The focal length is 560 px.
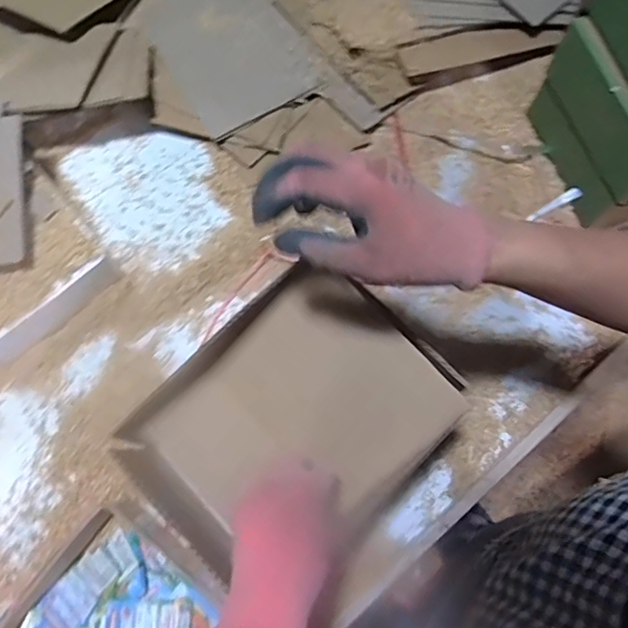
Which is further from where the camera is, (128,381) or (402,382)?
(128,381)

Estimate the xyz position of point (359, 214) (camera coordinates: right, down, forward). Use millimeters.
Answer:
(27, -59, 331)

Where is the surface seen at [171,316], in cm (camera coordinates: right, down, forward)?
(-17.7, 0.3, 69.4)

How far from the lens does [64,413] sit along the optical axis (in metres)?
0.672

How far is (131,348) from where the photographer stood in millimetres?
688

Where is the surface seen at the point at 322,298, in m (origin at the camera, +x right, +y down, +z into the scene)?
(0.007, -0.013, 0.484)

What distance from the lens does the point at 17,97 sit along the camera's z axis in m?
0.674

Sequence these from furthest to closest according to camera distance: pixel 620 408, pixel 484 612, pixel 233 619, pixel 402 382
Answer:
pixel 620 408, pixel 402 382, pixel 233 619, pixel 484 612

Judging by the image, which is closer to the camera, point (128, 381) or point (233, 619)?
point (233, 619)

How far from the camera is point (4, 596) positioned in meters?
0.616

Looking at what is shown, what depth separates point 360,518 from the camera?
1.558ft

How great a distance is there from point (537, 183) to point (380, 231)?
0.453 m

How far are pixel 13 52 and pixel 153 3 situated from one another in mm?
211

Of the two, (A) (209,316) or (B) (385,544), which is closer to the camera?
(B) (385,544)

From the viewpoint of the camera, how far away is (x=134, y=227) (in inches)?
28.89

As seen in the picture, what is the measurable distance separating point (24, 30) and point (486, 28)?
25.91 inches

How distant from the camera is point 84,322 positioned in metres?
0.677

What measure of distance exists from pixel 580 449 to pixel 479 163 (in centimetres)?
91.6

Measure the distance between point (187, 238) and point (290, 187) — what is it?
0.419 meters

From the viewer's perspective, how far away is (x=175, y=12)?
0.826 metres

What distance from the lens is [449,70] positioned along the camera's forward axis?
740 millimetres

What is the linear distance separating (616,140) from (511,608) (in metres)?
0.477

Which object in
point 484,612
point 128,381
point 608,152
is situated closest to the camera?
point 484,612
